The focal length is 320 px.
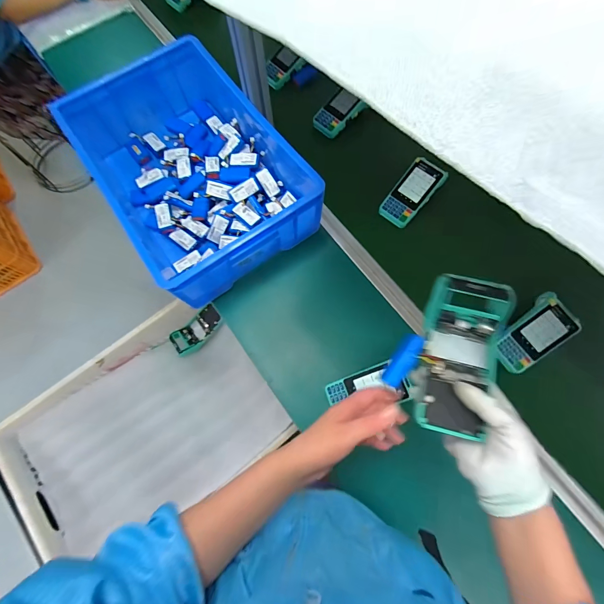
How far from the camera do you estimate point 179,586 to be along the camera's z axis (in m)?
0.282

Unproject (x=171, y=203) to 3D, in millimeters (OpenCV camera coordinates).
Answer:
(-290, -217, 716)

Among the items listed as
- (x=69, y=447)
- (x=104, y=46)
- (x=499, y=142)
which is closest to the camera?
(x=499, y=142)

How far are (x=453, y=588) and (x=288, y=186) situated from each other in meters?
0.700

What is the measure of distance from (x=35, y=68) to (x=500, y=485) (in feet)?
6.259

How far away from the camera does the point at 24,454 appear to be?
808 mm

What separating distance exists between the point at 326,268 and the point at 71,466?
31.67 inches

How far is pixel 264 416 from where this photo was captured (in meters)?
0.932

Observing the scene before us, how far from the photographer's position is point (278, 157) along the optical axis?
2.297 ft

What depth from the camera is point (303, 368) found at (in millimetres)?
665

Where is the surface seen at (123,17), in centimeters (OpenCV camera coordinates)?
(-61.9, -98.6, 112.0)

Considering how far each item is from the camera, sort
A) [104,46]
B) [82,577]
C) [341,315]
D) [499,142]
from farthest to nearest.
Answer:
1. [104,46]
2. [341,315]
3. [82,577]
4. [499,142]

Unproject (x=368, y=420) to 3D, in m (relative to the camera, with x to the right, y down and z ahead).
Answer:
(0.071, 0.128, 0.349)

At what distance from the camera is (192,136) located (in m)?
0.831

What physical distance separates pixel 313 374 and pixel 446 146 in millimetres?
547

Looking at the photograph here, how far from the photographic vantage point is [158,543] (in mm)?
290

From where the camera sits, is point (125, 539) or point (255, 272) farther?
point (255, 272)

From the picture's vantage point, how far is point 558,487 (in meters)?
0.571

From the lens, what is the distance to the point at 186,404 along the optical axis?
2.989 ft

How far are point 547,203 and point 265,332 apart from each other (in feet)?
1.888

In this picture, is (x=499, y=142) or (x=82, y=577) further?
(x=82, y=577)

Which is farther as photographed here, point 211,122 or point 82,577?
point 211,122

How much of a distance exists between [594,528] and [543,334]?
335mm
